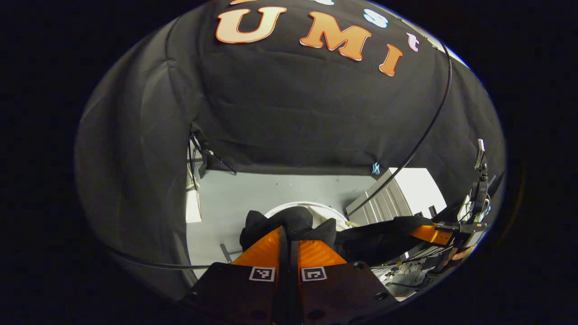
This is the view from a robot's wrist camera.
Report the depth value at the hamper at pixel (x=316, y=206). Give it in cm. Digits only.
52.8
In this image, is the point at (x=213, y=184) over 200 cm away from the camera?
nope
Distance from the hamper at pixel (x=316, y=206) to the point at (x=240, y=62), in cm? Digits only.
81.1
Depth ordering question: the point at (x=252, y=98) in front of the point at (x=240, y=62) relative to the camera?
nope
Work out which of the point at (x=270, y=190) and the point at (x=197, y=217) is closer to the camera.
point at (x=197, y=217)
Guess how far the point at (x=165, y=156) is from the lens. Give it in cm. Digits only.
54.4
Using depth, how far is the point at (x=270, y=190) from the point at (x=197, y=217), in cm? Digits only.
56.7
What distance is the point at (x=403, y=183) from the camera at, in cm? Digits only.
56.2
